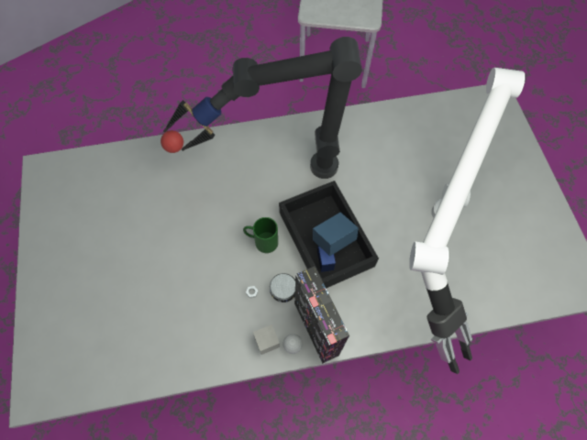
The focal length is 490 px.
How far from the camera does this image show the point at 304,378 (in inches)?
87.16

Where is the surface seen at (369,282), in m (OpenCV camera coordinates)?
(0.237, 0.196, 1.517)

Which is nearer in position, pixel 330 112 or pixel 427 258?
pixel 427 258

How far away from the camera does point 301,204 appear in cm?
160.7

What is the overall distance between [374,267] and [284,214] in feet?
1.082

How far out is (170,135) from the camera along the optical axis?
1461mm

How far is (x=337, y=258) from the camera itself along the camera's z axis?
5.077 ft

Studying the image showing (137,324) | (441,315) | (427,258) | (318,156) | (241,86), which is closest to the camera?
(427,258)

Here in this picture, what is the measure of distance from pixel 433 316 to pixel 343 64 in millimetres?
641

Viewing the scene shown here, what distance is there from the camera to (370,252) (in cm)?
148.8

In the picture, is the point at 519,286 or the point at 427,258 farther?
the point at 519,286

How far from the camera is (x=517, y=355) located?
89.17 inches

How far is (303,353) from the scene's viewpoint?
142.3 cm

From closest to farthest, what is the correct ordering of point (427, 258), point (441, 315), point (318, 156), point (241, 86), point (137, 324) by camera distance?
point (427, 258) → point (441, 315) → point (241, 86) → point (137, 324) → point (318, 156)

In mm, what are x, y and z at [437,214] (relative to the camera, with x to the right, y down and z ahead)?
(324, -11, 1089)

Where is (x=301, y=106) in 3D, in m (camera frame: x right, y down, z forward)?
(0.046, -0.672, 2.879)

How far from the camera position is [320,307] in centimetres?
119.9

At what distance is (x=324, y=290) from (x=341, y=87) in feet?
1.750

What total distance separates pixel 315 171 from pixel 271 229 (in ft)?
0.861

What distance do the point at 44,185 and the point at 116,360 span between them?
67.2cm

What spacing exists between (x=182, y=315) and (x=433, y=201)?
89.9 centimetres

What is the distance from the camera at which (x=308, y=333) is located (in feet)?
4.717

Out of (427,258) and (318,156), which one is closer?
(427,258)
